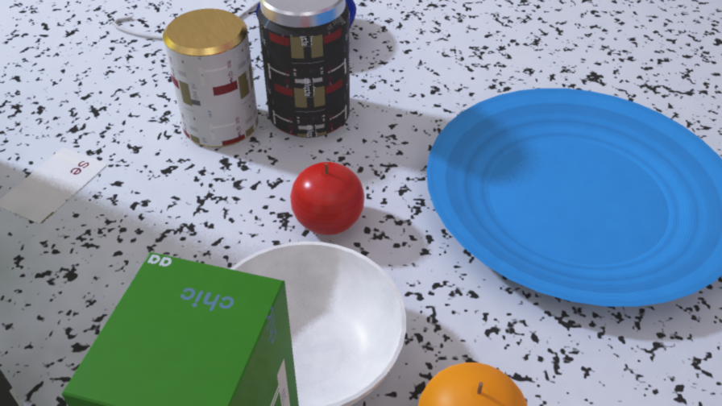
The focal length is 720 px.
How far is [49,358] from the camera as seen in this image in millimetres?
524

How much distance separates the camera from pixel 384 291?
1.722 ft

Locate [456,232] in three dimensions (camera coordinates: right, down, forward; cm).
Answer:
(7.7, 2.4, 58.3)

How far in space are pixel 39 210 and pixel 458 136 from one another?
0.380m

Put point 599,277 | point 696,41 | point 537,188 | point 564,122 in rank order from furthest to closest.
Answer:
point 696,41
point 564,122
point 537,188
point 599,277

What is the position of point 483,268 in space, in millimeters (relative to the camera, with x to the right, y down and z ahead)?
(99, 53, 586)

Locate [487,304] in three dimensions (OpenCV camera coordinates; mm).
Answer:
(98, 79, 560)

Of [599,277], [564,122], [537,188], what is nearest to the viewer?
[599,277]

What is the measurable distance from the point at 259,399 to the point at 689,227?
43.6cm

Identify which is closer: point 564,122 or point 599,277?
point 599,277

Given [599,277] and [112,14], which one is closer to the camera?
[599,277]

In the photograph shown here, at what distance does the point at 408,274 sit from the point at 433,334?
0.060m

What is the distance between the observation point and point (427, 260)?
591 millimetres

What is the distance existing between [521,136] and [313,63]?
0.213 meters

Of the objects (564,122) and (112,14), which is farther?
(112,14)

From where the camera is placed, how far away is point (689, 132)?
67.2 centimetres

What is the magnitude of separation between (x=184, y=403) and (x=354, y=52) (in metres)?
0.583

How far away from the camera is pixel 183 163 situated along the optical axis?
0.674m

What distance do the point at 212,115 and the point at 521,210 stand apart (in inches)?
11.43

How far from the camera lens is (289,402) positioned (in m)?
0.378

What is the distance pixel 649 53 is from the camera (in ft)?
2.643

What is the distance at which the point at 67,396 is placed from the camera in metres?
0.283

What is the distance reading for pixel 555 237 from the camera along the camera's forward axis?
0.605m
